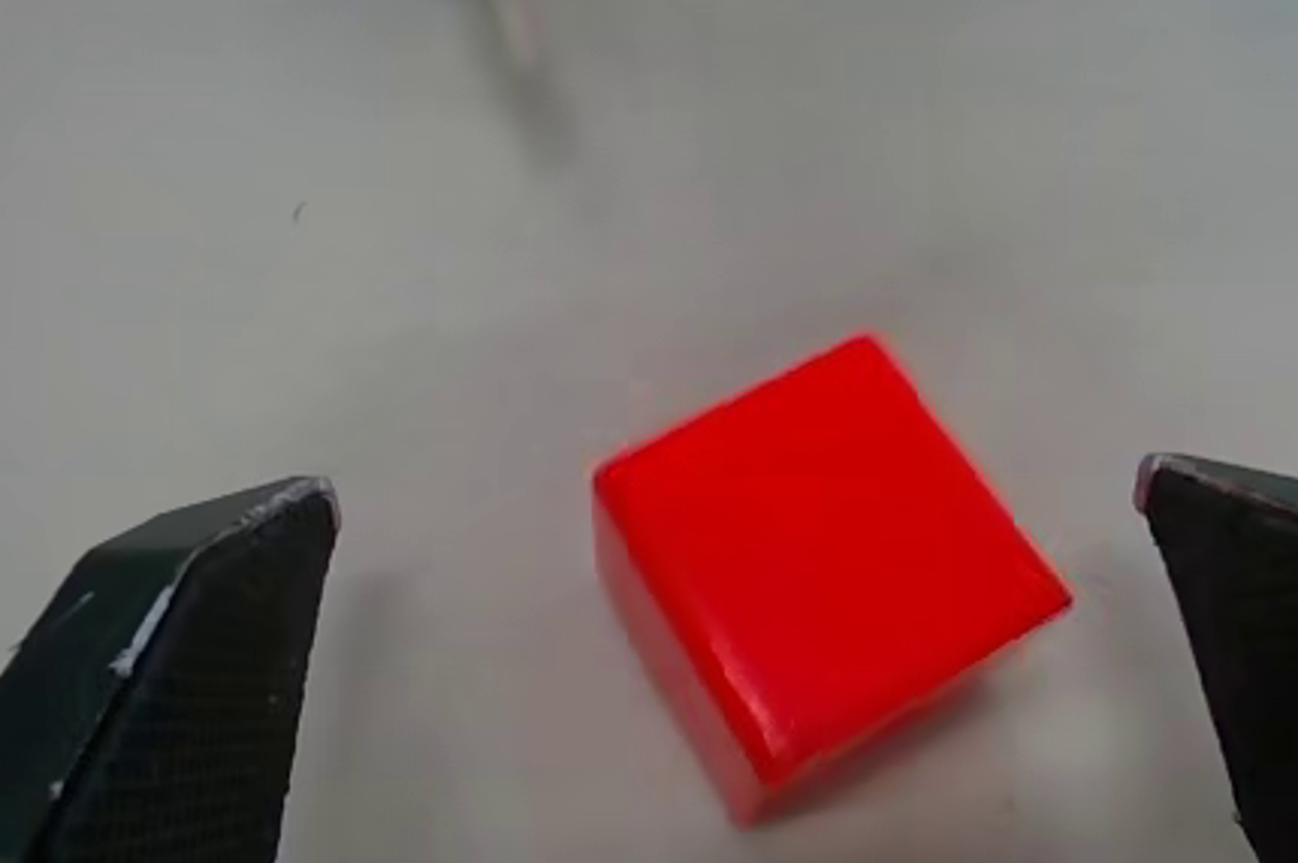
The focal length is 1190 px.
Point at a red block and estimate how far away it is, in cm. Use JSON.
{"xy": [813, 562], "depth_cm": 9.6}
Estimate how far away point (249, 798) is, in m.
0.080
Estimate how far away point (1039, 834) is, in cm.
10.4
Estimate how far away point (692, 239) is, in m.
0.137
